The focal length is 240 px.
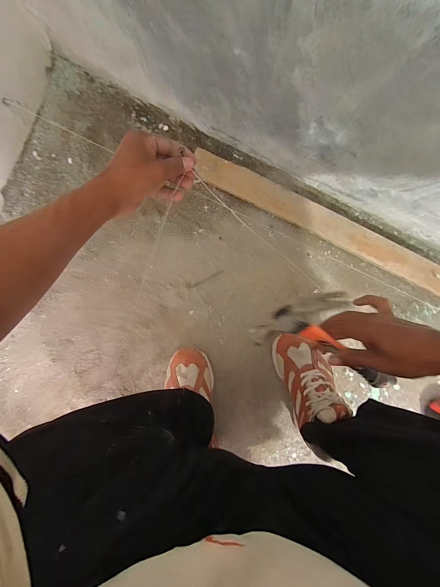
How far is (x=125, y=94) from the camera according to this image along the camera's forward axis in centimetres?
47.2

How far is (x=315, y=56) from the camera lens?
258 millimetres

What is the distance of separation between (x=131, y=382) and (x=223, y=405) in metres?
0.232

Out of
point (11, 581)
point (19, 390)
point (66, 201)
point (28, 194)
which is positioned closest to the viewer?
point (11, 581)

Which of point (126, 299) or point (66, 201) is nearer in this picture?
point (66, 201)

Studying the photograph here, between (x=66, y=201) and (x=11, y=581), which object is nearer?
(x=11, y=581)

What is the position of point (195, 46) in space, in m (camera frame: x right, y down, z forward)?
(-0.033, -0.317, 0.305)

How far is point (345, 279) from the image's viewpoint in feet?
1.807

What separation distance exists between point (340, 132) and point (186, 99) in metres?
0.260

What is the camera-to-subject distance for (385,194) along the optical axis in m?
0.442

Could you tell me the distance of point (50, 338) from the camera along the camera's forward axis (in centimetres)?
53.6

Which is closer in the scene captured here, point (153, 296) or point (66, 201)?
point (66, 201)

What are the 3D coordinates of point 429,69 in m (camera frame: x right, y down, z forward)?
(0.191, -0.206, 0.230)

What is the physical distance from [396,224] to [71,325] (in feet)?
2.445

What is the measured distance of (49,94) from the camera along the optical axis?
457 mm

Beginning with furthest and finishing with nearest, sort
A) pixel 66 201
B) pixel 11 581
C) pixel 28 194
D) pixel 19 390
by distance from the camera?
pixel 19 390 > pixel 28 194 > pixel 66 201 > pixel 11 581

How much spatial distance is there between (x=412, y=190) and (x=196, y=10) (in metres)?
0.392

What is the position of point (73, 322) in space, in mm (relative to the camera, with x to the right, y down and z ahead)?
(-345, 69, 535)

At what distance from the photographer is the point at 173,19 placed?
0.918 ft

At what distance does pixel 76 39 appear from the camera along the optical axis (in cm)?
38.3

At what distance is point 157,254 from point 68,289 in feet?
0.715

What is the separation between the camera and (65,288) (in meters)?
0.520
